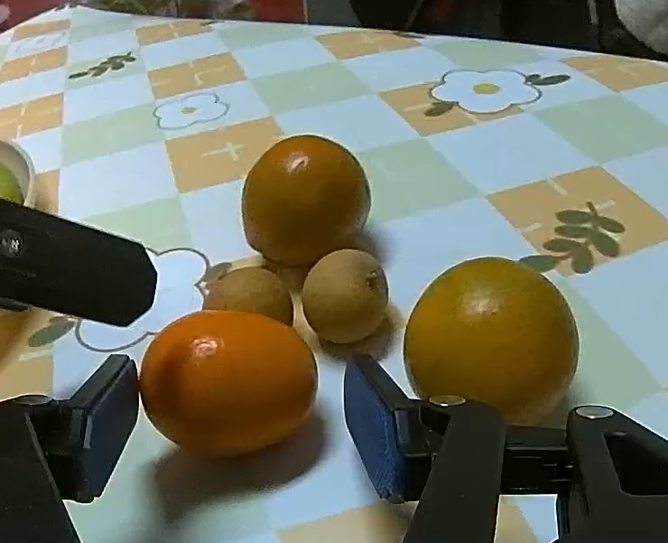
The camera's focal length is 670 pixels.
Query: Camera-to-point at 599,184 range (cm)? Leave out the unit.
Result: 25.3
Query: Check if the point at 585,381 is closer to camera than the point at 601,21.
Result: yes
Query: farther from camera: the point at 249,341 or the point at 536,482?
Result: point at 249,341
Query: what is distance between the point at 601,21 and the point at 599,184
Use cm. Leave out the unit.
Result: 74.2
